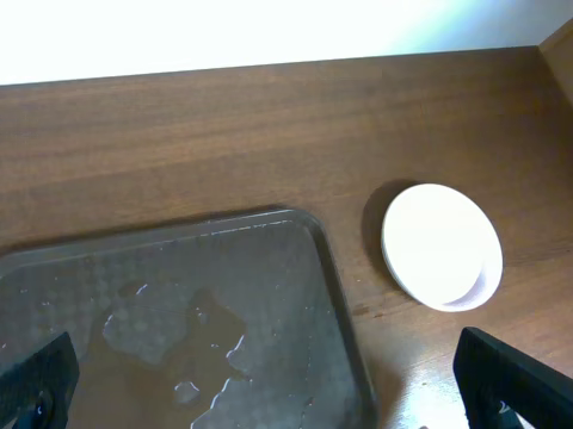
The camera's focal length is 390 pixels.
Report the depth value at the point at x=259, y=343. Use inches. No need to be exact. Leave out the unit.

18

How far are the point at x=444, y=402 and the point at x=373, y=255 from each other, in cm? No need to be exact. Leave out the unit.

21

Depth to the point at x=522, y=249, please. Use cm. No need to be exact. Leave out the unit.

64

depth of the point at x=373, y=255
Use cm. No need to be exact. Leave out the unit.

56

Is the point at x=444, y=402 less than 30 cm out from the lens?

No.

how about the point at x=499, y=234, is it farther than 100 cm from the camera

No.

